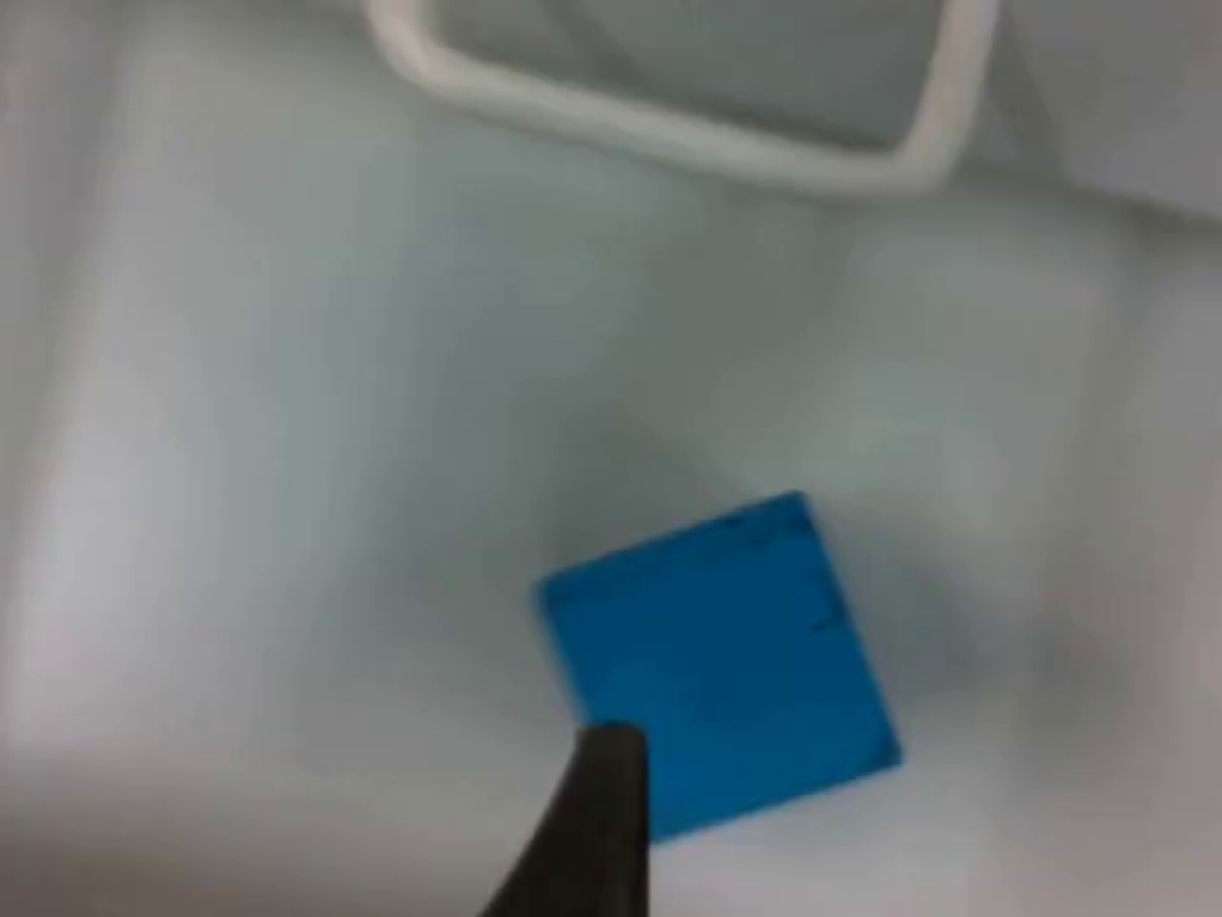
Side to side, the width of the blue block is about 48 mm.
The white handle is at a depth of 136 mm.
